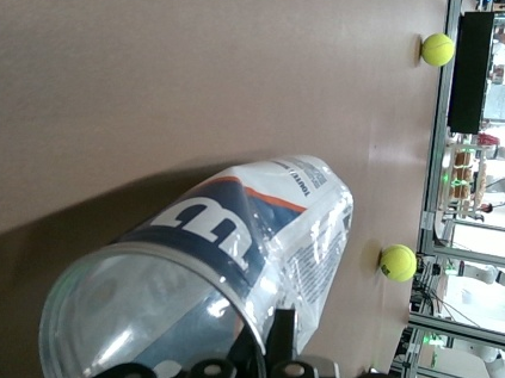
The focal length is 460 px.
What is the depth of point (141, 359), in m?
0.174
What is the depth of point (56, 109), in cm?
16.3
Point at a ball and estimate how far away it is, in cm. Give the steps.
Location: (396, 259)
Edges: (398, 245), (398, 280)
Span in the image = 280 − 245 = 35 px
Actual span ≈ 6.4 cm
Depth = focal length × actual span / span in the image = 460 × 6.4 / 35 = 84.1 cm
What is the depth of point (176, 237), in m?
0.146
